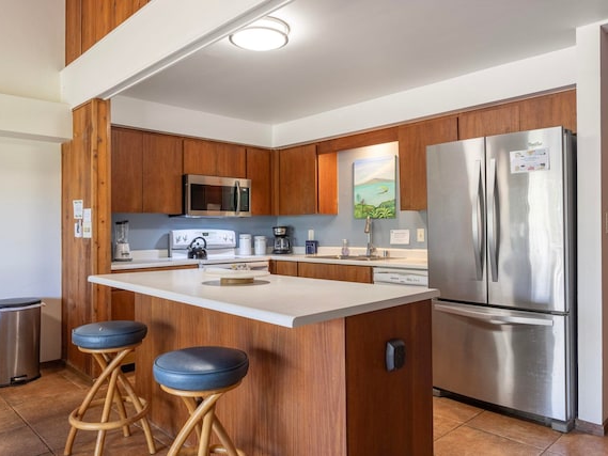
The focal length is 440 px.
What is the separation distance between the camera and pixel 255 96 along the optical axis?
4.05m

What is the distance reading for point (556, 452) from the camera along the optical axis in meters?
2.31

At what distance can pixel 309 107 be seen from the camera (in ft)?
14.6

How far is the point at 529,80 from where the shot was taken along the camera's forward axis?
3123 mm

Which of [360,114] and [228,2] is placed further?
[360,114]

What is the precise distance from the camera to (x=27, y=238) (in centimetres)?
368

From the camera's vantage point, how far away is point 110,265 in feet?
11.3

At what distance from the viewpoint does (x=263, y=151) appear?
5.16 meters

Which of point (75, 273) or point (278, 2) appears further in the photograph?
point (75, 273)

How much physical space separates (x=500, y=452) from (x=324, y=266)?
2.20m

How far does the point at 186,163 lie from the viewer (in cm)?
442

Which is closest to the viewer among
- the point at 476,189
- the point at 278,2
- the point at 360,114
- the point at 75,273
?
the point at 278,2

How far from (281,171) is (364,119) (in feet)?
4.32

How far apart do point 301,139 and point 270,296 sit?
3316 mm

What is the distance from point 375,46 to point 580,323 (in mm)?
2123

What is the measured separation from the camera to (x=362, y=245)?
184 inches

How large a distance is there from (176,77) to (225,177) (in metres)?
1.40

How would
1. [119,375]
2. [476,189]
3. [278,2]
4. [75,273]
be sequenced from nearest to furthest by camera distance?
[278,2]
[119,375]
[476,189]
[75,273]

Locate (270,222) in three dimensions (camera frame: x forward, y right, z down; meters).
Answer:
(5.55, -0.42, -0.07)

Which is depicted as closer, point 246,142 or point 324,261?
point 324,261

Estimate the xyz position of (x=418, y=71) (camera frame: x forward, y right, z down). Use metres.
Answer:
(3.39, 0.88, -1.21)

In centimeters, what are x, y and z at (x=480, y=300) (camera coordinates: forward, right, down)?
(284, 114, 47)

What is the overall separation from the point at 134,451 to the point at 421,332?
5.37 ft
